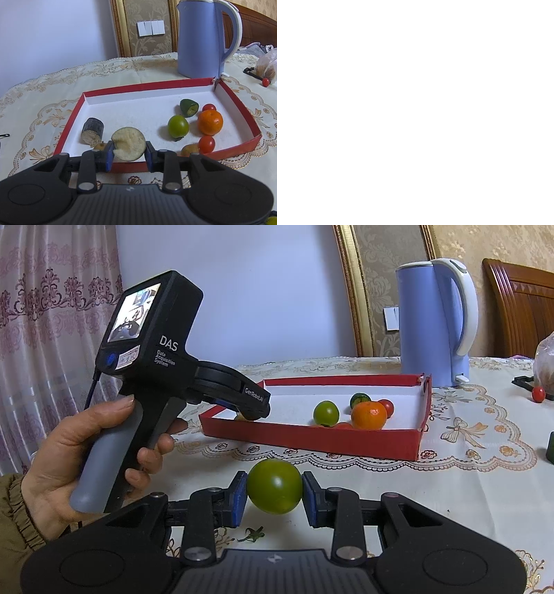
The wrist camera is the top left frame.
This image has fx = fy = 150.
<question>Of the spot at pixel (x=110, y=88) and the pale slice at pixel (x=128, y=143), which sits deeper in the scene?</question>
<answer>The spot at pixel (x=110, y=88).</answer>
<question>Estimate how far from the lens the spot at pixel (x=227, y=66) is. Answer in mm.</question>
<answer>461 mm.</answer>
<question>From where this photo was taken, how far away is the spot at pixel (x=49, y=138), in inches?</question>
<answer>10.0 in.</answer>
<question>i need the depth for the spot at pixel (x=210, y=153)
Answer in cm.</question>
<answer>16.6 cm.</answer>
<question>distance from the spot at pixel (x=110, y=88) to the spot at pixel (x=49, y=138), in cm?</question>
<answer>17.3 cm.</answer>
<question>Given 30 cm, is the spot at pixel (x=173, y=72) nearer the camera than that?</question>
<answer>No.</answer>
